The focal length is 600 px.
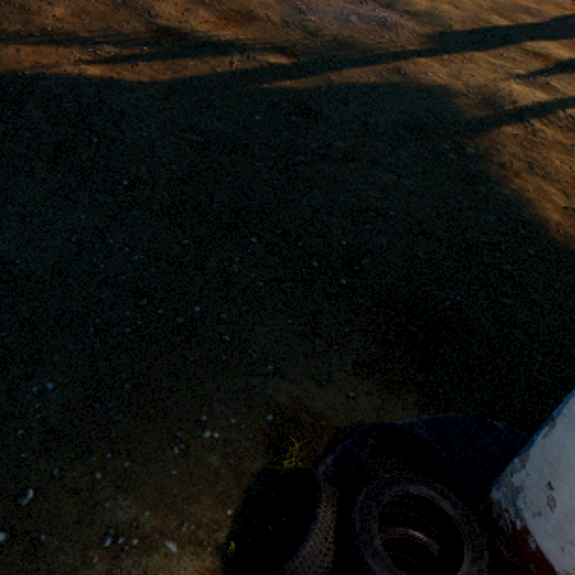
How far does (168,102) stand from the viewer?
7434 mm

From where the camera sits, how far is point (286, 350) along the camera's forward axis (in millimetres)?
4832

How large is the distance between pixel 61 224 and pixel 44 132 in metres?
1.66

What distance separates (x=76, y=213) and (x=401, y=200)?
11.6 feet

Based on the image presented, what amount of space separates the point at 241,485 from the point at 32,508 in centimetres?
125

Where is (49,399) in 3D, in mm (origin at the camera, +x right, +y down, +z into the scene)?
(-1644, 756, 4097)

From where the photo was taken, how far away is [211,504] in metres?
3.80

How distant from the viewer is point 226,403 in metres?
4.36

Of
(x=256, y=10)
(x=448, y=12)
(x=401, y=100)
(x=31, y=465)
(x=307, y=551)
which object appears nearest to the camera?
(x=307, y=551)

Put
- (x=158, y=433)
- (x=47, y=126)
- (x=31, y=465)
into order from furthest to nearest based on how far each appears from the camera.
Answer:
1. (x=47, y=126)
2. (x=158, y=433)
3. (x=31, y=465)

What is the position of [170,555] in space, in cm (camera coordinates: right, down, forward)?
(-68, 149, 351)

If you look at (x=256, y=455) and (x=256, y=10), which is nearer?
(x=256, y=455)

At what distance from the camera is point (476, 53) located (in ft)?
35.9

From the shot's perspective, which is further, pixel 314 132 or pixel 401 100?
pixel 401 100

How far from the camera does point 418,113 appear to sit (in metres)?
8.59

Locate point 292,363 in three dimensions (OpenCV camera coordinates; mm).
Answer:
(17, 570, 4742)

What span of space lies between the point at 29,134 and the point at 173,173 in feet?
5.55

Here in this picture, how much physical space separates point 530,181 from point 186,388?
5.60 metres

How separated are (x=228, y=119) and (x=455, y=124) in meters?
3.33

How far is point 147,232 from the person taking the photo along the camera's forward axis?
18.3 feet

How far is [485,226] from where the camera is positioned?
6815 mm

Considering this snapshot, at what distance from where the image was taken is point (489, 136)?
8557 mm
